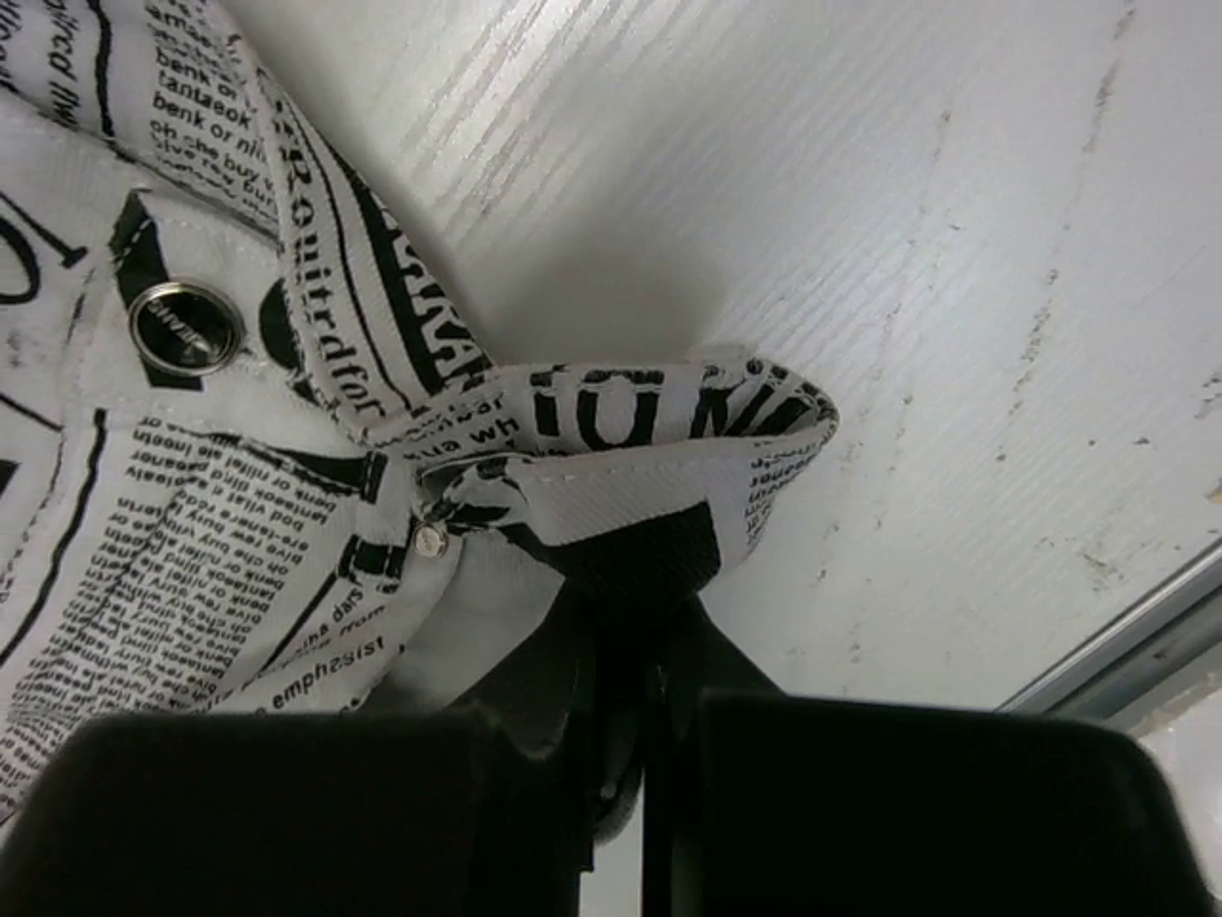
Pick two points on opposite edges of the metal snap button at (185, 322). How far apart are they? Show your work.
True span: about 1.5 cm
Endpoints: (175, 375), (193, 286)
Span in pixels = sqrt((193 - 175)^2 + (375 - 286)^2) = 91 px
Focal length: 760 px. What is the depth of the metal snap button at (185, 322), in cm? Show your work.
Depth = focal length * true span / span in pixels = 760 * 1.5 / 91 = 12.5 cm
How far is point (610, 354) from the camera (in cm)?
14.5
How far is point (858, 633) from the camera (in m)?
0.179
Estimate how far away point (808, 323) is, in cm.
14.3
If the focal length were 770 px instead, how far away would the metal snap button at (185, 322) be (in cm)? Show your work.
Depth = focal length * true span / span in pixels = 770 * 1.5 / 91 = 12.7 cm
